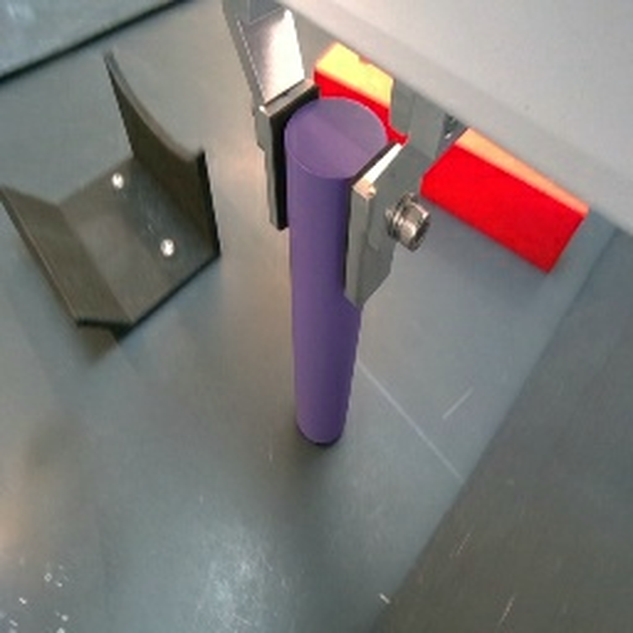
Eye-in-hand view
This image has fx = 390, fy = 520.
I'm trying to tell which is farther from the camera, pixel <560, 569> or pixel <565, 335>.
Pixel <565, 335>.
Which is nearer to us in this shot, pixel <134, 584> or pixel <552, 567>?
Pixel <552, 567>.
camera to pixel <488, 344> distance pls
Measure in mm. A rough figure will do.
275 mm.
Looking at this photo, what's the depth of pixel <349, 409> (mm)? A rough figure will do.
251 mm.
Camera-to-pixel <401, 344> range (mm)? A rough figure will do.
273 mm.
